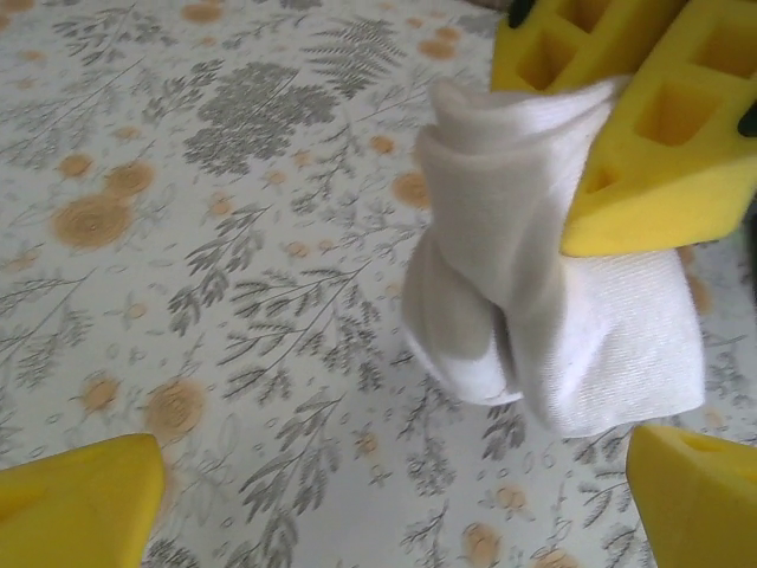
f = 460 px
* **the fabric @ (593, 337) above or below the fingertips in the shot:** Above.
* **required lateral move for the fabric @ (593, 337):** Right.
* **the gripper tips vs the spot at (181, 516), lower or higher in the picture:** Higher.
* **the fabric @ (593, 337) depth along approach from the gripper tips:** 0.022 m.
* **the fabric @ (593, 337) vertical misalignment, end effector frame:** 0.014 m up.
